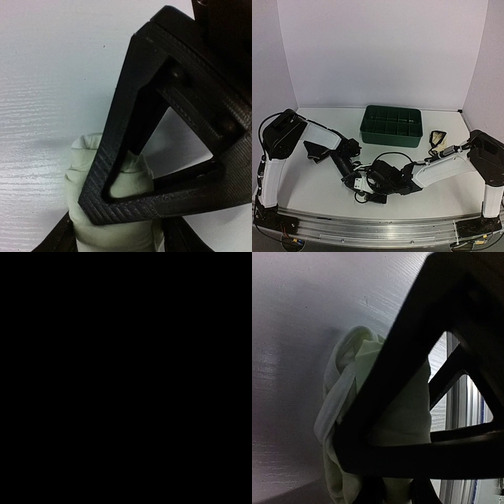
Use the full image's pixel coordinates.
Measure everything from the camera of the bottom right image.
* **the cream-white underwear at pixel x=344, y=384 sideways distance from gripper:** Left 2.2 cm
